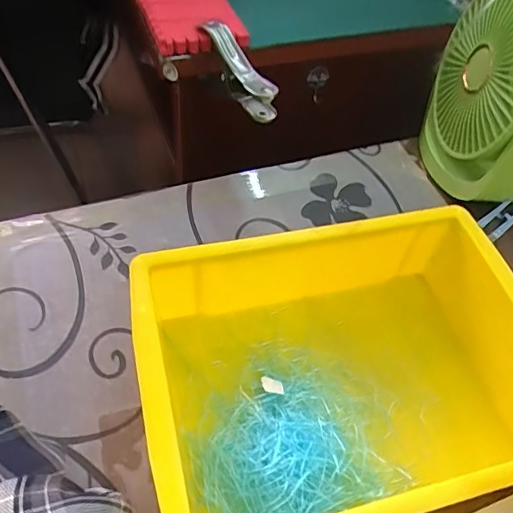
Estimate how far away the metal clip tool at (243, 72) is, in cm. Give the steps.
Opposite edges: (200, 25), (276, 118)
True size across the line of sight ≈ 9.7 cm
Apparent size = sqrt((276 - 200)^2 + (118 - 25)^2) = 120 px
Focal length ≈ 490 px
Distance from the camera = focal length * true size / apparent size = 490 * 9.7 / 120 = 39.6 cm
